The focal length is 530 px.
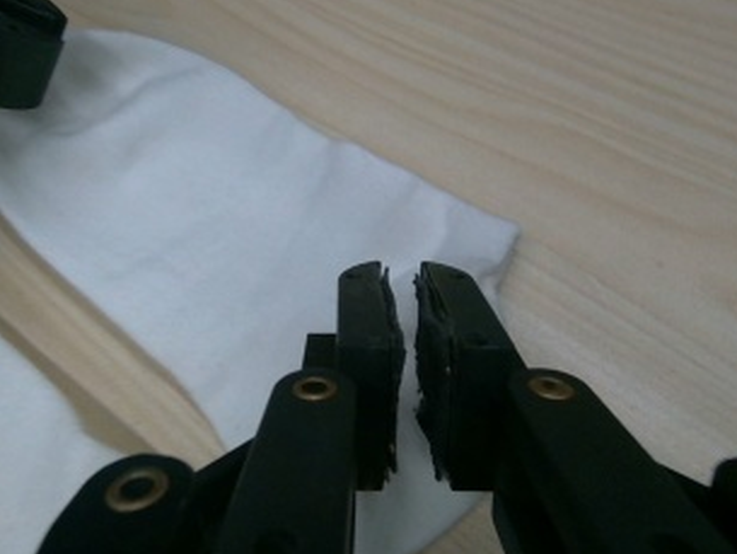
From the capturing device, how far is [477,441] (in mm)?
74

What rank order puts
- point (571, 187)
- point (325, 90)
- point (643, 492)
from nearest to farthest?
point (643, 492) → point (571, 187) → point (325, 90)

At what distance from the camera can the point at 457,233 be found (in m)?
0.140

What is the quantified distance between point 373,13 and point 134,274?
12.4 centimetres

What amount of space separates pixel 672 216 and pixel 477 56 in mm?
80

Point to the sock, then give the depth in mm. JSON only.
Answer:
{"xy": [194, 226], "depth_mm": 152}

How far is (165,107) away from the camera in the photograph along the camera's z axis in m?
0.173

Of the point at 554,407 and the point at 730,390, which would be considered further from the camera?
the point at 730,390

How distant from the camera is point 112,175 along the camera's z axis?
0.162 metres

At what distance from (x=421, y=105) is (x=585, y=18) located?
6.8 cm

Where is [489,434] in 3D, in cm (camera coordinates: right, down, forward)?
(1.7, 2.2, 7.3)

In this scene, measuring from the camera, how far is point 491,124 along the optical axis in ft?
0.532

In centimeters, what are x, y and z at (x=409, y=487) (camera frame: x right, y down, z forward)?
(0.8, 4.0, 9.9)

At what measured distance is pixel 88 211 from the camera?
0.156m

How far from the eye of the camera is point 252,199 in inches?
6.09

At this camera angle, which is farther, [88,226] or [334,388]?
[88,226]

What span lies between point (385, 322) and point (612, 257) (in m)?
0.087

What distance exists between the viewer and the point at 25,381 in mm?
133
